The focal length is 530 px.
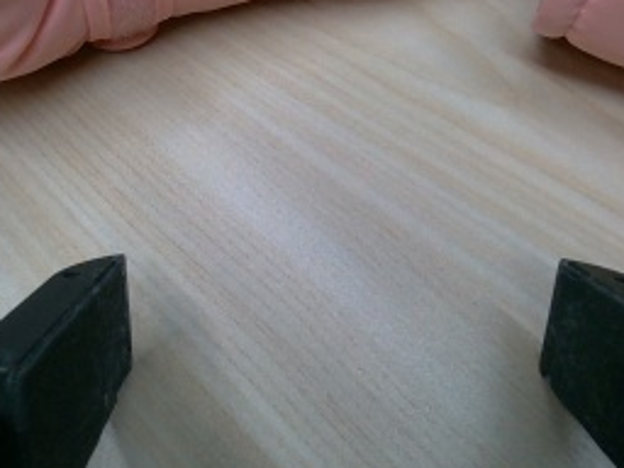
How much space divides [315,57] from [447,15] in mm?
42

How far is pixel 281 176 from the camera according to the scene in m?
0.124

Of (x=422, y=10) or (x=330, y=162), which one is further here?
(x=422, y=10)

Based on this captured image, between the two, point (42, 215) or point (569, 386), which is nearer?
point (569, 386)

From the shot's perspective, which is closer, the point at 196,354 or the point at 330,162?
the point at 196,354

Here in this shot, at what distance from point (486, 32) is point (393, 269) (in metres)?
0.081

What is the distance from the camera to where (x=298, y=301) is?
108mm

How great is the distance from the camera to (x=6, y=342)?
0.060 metres

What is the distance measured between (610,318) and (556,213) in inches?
1.98

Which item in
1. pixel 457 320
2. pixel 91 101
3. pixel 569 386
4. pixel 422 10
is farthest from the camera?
pixel 422 10

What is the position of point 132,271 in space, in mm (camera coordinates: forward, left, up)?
(110, 38, -8)

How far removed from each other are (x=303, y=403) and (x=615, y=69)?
0.121 metres

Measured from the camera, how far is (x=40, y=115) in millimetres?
130

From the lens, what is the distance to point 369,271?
0.370 ft

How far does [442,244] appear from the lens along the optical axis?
11.7 centimetres

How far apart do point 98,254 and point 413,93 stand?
0.087 metres

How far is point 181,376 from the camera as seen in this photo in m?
0.099

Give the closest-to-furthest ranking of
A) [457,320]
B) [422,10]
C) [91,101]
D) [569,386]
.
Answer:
[569,386] < [457,320] < [91,101] < [422,10]

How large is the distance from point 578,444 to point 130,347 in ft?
0.277

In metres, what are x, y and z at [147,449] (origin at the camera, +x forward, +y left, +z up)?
(0.092, 0.030, -0.039)

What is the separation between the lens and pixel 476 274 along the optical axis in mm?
113

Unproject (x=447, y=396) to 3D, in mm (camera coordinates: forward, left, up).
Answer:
(100, -25, -31)

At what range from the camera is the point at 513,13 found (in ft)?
0.511
